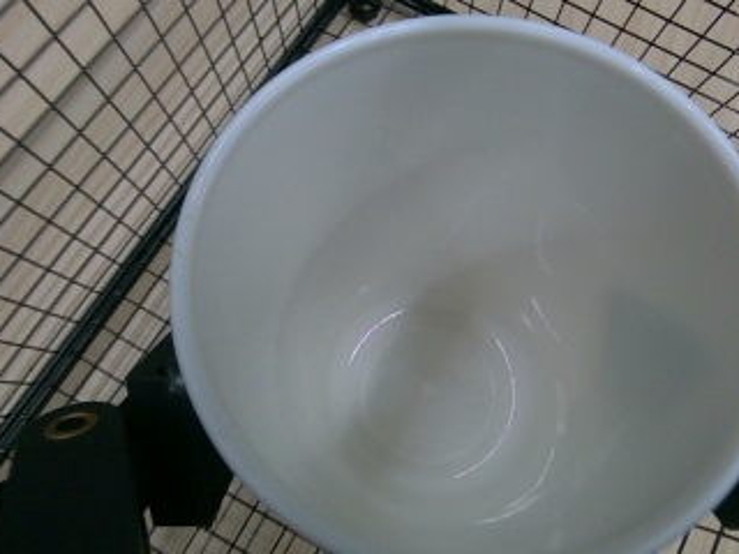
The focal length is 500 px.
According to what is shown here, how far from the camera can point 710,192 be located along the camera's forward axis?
0.182ft

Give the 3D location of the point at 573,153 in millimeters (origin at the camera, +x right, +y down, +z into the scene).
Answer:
(28, -17, 68)

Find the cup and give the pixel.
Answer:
(476,287)

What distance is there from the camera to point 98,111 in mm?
217

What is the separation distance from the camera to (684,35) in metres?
0.236

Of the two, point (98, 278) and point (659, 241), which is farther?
point (98, 278)

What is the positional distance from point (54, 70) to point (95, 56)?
0.018 metres

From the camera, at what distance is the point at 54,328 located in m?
0.194

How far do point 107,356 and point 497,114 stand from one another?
0.574 feet

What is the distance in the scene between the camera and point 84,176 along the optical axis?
210 mm

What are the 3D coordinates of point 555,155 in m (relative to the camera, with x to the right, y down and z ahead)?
(0.027, -0.017, 0.070)

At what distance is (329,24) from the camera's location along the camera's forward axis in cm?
23.4

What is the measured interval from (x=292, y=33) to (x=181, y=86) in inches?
2.17

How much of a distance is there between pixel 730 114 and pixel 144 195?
264mm

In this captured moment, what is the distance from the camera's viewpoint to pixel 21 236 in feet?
0.668

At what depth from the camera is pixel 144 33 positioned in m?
0.230

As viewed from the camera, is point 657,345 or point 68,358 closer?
point 657,345

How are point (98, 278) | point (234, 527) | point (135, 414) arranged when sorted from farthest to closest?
point (98, 278) > point (234, 527) > point (135, 414)
